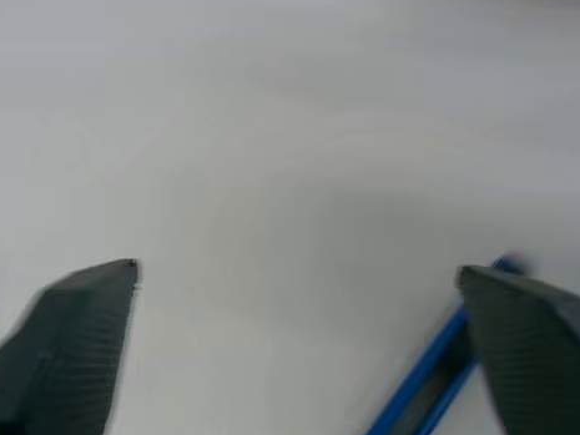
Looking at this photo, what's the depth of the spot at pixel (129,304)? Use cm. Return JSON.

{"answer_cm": 9.4}

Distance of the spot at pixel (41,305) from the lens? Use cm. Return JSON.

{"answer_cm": 6.9}

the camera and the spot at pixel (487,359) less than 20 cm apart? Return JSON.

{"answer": true}

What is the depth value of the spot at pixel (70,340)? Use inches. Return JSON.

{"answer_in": 2.6}

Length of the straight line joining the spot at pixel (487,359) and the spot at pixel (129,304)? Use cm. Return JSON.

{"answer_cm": 6.7}

